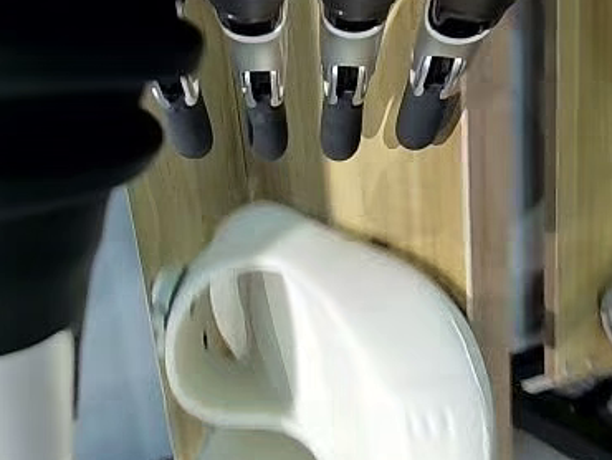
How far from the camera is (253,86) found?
14.7cm

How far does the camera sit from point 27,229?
57mm

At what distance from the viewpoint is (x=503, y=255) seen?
14.2 cm

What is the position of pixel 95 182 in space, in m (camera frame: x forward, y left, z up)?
(0.060, 0.024, 0.005)

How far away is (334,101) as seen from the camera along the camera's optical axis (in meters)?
0.15

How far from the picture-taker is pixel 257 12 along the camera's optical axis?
0.389ft

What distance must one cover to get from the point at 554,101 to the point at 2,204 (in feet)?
1.45

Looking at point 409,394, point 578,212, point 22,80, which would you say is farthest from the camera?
point 578,212

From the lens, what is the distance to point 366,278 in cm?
15.0

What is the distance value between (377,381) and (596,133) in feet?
1.28

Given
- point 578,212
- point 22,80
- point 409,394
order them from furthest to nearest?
point 578,212 → point 409,394 → point 22,80

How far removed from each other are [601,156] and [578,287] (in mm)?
116

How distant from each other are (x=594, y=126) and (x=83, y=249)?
1.520 ft

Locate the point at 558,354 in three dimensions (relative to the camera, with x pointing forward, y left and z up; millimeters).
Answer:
(479, -233, -115)

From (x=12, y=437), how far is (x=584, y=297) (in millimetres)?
497

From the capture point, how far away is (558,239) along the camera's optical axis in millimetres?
447

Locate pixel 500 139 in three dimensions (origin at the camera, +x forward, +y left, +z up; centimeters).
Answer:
(13.7, -5.1, 2.4)

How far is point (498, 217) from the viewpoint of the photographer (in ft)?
0.46

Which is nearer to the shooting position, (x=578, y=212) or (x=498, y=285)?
(x=498, y=285)

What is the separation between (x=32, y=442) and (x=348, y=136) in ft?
0.38

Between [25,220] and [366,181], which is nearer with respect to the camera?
[25,220]

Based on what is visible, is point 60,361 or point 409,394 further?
point 409,394

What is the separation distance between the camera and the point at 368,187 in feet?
0.57
